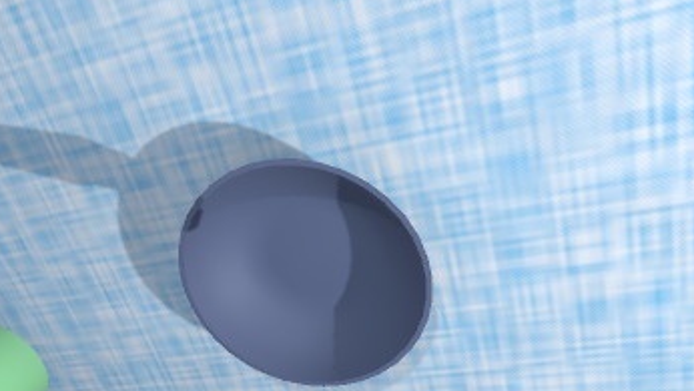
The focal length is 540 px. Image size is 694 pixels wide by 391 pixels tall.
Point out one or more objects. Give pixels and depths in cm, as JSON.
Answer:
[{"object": "bowl", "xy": [305, 271], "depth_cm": 30.3}]

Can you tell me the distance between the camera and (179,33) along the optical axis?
0.270m

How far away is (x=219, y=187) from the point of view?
0.851 ft

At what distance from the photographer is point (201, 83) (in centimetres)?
27.7

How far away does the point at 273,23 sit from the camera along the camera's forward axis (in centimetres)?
26.0

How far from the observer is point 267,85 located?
271 millimetres

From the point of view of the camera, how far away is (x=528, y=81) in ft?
0.817

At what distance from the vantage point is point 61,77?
0.290 metres

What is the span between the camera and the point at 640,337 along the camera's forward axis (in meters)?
0.284
